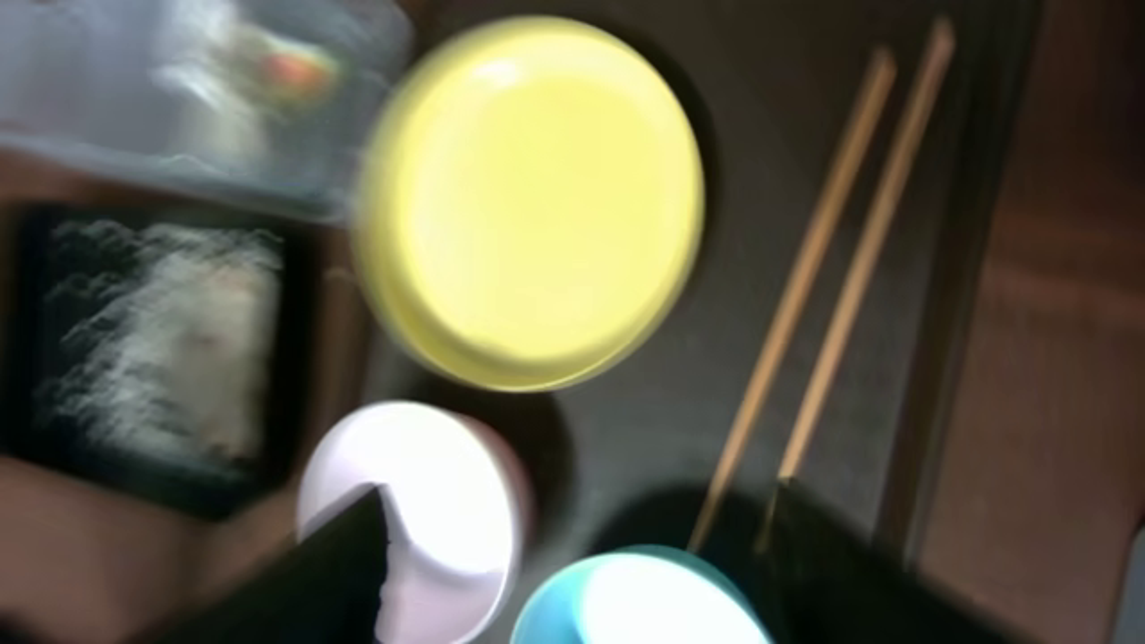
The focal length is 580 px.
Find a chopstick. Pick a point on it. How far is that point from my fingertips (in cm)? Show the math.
Where the fingertips would meet: pixel (565, 532), depth ≈ 9.5 cm
Chopstick: pixel (881, 68), depth ≈ 25.0 cm
Forward = object depth − fingertip depth = 25.0 − 9.5 = 15.5 cm
Right of the fingertips ≈ 13.6 cm
Down from the fingertips ≈ -14.3 cm
Distance = √(forward² + right² + down²) = √(15.5² + 13.6² + (-14.3)²) = 25.1 cm
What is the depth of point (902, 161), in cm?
24.4
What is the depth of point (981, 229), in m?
0.238
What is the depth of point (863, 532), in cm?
24.7
